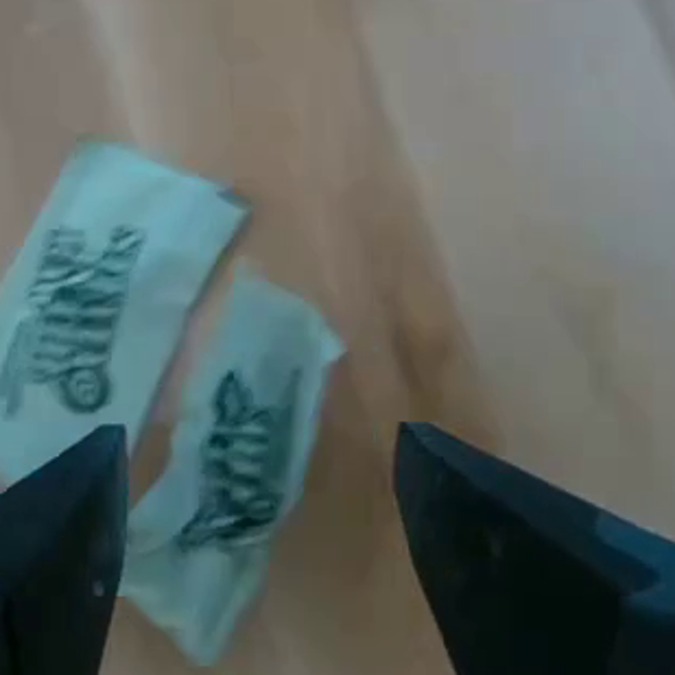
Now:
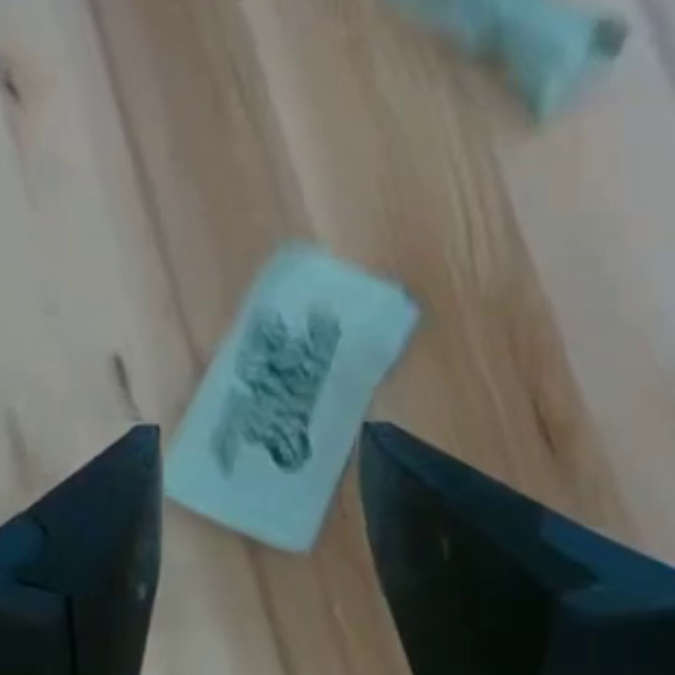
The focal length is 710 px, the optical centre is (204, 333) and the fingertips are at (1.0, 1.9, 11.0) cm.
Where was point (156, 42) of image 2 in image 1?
out of view
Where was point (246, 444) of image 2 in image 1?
[31, 381]
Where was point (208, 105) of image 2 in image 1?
out of view
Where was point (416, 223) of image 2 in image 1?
[248, 102]
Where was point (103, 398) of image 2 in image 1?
out of view
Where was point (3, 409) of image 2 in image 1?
out of view
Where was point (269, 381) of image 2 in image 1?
[61, 307]
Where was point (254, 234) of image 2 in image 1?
[58, 131]
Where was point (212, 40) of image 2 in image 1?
out of view
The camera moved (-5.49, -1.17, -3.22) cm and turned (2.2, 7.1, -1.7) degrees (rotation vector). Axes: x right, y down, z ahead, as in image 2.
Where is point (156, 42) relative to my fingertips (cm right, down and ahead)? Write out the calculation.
In image 1: out of view, so can't triangulate
Estimated depth ≈ 17.1 cm
Right of the camera = (x - centre x) × depth / focal length = (156 - 204) × 17.1 / 710 = -1.2 cm
Down from the camera = (y - centre y) × depth / focal length = (42 - 333) × 17.1 / 710 = -7.0 cm
Offset = (right, down, depth) - fingertips = (-1.2, -7.0, 17.1) - (1.0, 1.9, 11.0) = (-2.2, -8.9, 6.1) cm
Would the fingertips close on that exact spot? no
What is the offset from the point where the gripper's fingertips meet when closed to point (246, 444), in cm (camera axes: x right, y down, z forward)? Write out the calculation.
In image 1: (31, 381)
Lens distortion: small
Without the rotation = (31, 381) rotated by (-2.2, -7.1, 1.7) degrees = (-68, 404)
Parallax in x = -68 - 246 = -314 px
Pixels from centre = -68 - 204 = -272 px
Depth = (focal length × move right - pixels from centre × move ahead) / parallax = (710 × (-5.49) - (-272) × (-3.22)) / (-314) = (-3897.9 - 875.84) / (-314) = -4773.74 / (-314) = 15.2 cm
Right of the camera = (x - centre x) × depth / focal length = (246 - 204) × 15.2 / 710 = 0.9 cm
Down from the camera = (y - centre y) × depth / focal length = (444 - 333) × 15.2 / 710 = 2.4 cm
Offset = (right, down, depth) - fingertips = (0.9, 2.4, 15.2) - (1.0, 1.9, 11.0) = (-0.1, 0.5, 4.2) cm
Would the fingertips close on that exact spot? no
